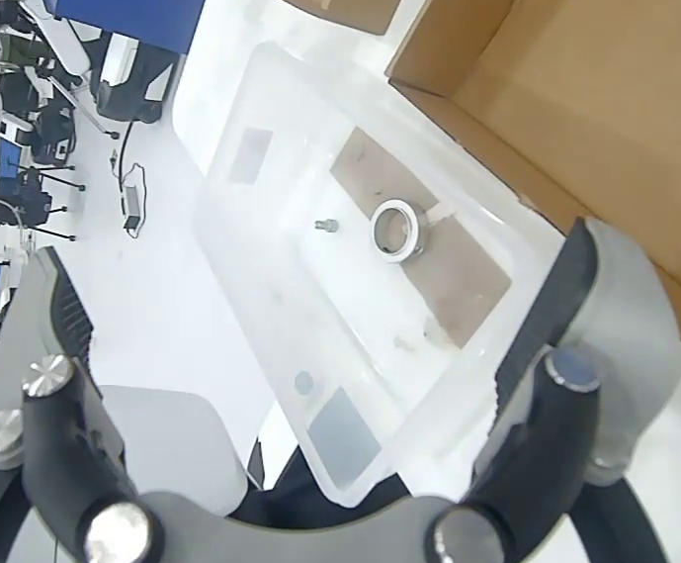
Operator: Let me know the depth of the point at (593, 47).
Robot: That's 272 mm.
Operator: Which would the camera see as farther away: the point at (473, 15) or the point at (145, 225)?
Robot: That's the point at (145, 225).
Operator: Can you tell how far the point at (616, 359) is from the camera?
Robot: Around 86 mm.
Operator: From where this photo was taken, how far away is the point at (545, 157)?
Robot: Looks like 294 mm.
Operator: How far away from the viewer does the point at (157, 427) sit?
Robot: Somewhere near 489 mm.
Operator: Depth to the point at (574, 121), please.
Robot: Roughly 281 mm from the viewpoint.
